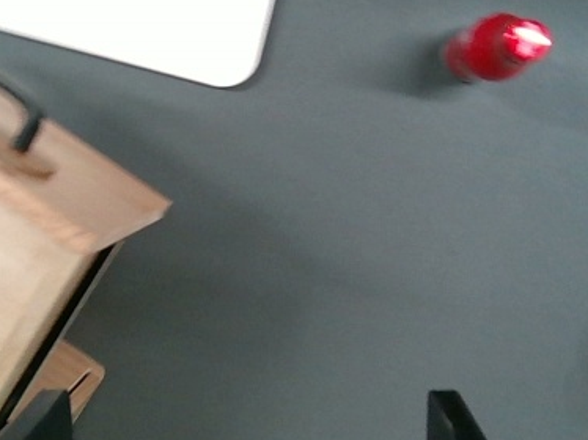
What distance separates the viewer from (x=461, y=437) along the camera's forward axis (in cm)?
11.7

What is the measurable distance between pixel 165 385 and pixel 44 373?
132 millimetres

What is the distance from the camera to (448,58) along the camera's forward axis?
56.7 cm

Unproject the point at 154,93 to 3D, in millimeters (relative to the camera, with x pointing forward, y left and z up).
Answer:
(610, 142, 129)

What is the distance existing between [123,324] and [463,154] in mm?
402

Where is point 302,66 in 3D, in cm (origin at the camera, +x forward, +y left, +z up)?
(59.5, -0.8, 15.2)

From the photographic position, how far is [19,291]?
43.2 centimetres

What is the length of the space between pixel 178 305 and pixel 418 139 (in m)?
0.308

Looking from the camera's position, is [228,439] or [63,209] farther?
[228,439]

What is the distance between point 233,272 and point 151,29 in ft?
0.865

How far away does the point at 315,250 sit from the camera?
633 mm

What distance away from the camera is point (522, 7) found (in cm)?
57.0

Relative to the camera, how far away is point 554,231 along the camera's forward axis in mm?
613

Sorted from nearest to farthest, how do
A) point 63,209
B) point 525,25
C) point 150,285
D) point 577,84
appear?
point 63,209, point 525,25, point 577,84, point 150,285

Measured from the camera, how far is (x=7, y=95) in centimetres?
35.6

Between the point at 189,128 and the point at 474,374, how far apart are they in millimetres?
395

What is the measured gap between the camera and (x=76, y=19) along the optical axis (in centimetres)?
59.9

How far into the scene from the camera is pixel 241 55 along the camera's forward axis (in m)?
0.594

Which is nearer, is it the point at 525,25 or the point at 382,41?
the point at 525,25

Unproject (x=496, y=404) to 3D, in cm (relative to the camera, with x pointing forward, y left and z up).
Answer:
(65.6, -21.5, -19.6)

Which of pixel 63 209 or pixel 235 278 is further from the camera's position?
pixel 235 278

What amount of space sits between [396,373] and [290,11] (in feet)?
1.283

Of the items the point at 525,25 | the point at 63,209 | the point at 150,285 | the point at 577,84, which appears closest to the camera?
the point at 63,209
